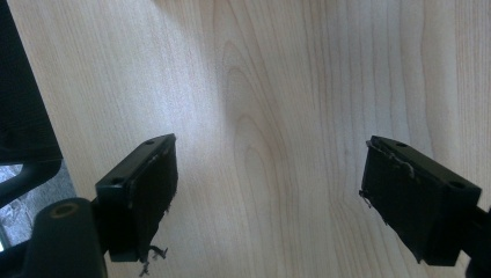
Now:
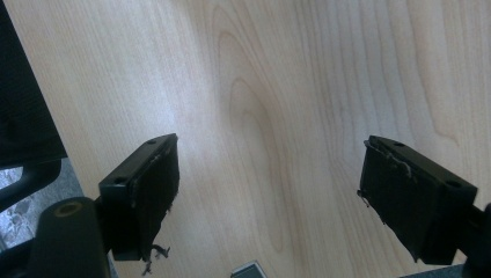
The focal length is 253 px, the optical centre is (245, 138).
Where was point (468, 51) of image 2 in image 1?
[477, 102]
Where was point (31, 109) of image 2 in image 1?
[31, 120]
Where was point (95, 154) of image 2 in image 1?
[92, 177]
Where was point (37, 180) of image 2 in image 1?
[36, 176]
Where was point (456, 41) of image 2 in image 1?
[466, 90]
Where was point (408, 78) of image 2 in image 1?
[413, 124]
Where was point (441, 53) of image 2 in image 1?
[449, 102]
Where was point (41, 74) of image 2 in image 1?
[40, 95]
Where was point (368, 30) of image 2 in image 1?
[376, 74]
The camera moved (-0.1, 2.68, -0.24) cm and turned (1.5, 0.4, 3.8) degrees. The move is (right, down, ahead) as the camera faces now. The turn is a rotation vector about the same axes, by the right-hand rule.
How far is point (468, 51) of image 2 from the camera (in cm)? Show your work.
In image 1: (477, 102)
Lens distortion: small
Corrected for the turn = (477, 102) rotated by (-1.5, -0.4, -3.8) degrees = (470, 94)
Shift in y = 94 − 51 = 43 px
Pixels from centre = 94 − 138 = -44 px
Depth = (focal length × move down − pixels from centre × move ahead) ÷ shift = (253 × 2.68 − (-44) × (-0.24)) ÷ 43 = (678.04 − 10.56) ÷ 43 = 667.48 ÷ 43 = 15.5 cm
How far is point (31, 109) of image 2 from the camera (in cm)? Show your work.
In image 1: (31, 120)
Lens distortion: small
Corrected for the turn = (31, 120) rotated by (-1.5, -0.4, -3.8) degrees = (28, 141)
Shift in y = 141 − 109 = 32 px
Pixels from centre = 141 − 138 = 3 px
Depth = (focal length × move down − pixels from centre × move ahead) ÷ shift = (253 × 2.68 − 3 × (-0.24)) ÷ 32 = (678.04 − (-0.72)) ÷ 32 = 678.76 ÷ 32 = 21.2 cm
